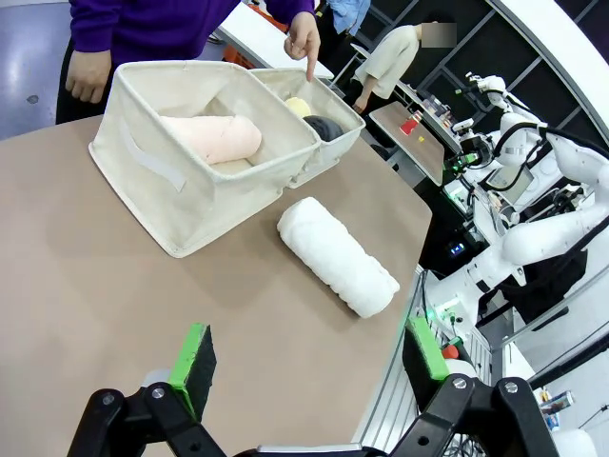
- camera to the spot at pixel x=326, y=194 distance pls
- It's 72.8 cm away.
- Which of the spot at pixel x=258, y=285 or the spot at pixel x=244, y=44 is the shorter distance from the camera?
- The spot at pixel x=258, y=285 is closer to the camera.
- What's the camera's distance to the white towel near x=337, y=256?
- Maybe 50.5 cm.
- how far away is the peach-cream towel near x=213, y=140 from the camera in this shot
- It's 50.3 cm away.
- Would you say the spot at pixel x=509, y=17 lies more than 560 cm from where the camera is?
- no
